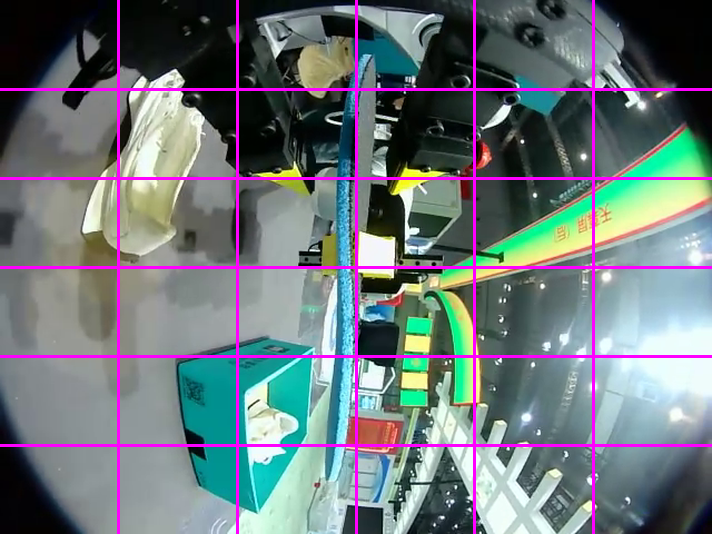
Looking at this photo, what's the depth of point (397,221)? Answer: 0.23 meters
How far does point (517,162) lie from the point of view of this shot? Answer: 5.35 meters
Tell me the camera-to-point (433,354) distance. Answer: 7.48 meters
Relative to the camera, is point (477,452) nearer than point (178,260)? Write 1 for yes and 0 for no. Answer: 0
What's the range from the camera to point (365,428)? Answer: 6.43 meters
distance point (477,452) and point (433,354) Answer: 3.89 meters
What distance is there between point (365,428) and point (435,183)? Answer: 7.35 meters
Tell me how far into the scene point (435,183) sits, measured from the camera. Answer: 4.99 meters
